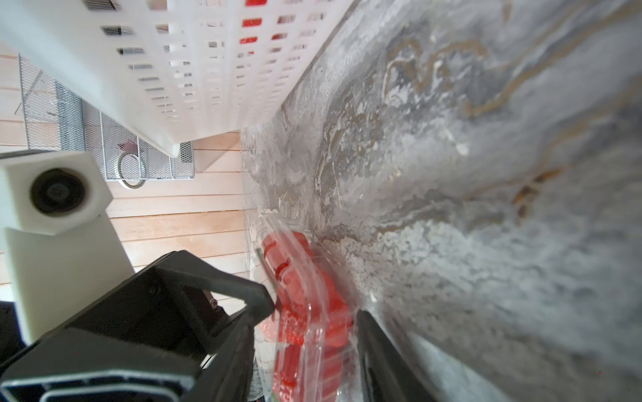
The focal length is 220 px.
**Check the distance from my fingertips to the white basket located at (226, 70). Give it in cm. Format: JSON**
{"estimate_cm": 12.5}

